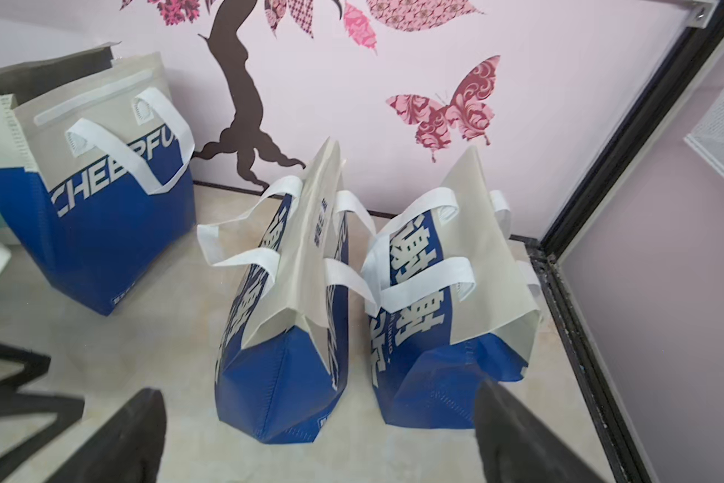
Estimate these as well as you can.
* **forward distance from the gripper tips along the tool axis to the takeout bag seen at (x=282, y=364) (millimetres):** 179
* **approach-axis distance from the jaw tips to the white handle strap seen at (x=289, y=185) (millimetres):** 283
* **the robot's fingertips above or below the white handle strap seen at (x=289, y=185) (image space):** below
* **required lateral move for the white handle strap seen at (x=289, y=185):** left
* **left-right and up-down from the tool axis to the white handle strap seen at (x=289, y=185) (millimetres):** left 33 / down 75
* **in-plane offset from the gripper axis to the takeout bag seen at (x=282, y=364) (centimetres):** left 4 / down 19
